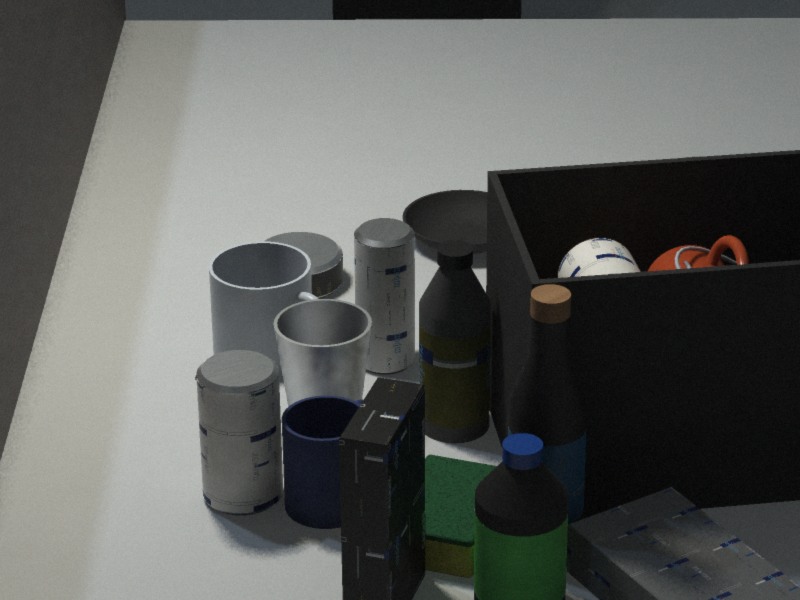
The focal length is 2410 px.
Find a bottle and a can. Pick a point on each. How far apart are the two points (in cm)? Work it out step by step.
Bottle: pixel (455, 348), depth: about 201.1 cm
Can: pixel (240, 432), depth: about 191.9 cm
Offset in the image plane: about 18.5 cm
Depth offset = 201.1 - 191.9 = 9.2 cm
Distance = sqrt(offset in the image plane^2 + depth offset^2) = sqrt(18.5^2 + 9.2^2) = 20.7 cm
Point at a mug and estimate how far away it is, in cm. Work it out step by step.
Pixel: (314, 458)
Edge pixels: (301, 524), (325, 395)
Size in the image = sqrt((325 - 301)^2 + (524 - 395)^2) = 131 px
True size: about 10.6 cm
Depth = focal length * true size / size in the image = 2410 * 10.6 / 131 = 195.0 cm
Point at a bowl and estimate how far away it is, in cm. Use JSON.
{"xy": [450, 218], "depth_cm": 241.1}
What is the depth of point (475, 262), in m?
2.343
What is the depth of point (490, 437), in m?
2.064
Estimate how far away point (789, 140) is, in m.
2.580
